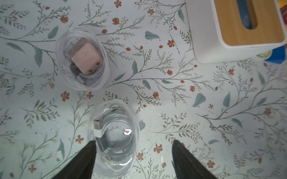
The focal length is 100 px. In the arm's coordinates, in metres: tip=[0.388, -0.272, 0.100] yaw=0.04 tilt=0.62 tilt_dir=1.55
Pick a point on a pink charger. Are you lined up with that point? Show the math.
Pink charger: pixel (86, 60)
Going straight down, the gripper lands at: (134, 126)
Error right in the picture ≈ -0.078 m
Error up in the picture ≈ 0.104 m
Picture right, in the arm's axes = (cos(yaw), sin(yaw)) = (cos(0.04), sin(0.04)) = (0.999, 0.040)
Picture up, in the arm's axes = (-sin(yaw), cos(yaw)) = (-0.040, 0.999)
Move = error right × picture right + error up × picture up = -0.078 × (0.999, 0.040) + 0.104 × (-0.040, 0.999) = (-0.082, 0.101) m
Target = tip + move = (0.388, -0.272) + (-0.082, 0.101) = (0.306, -0.171) m
Distance to move = √((-0.082)² + 0.101²) = 0.130 m
Lined up (within 0.02 m)? 0.130 ≥ 0.02, so no
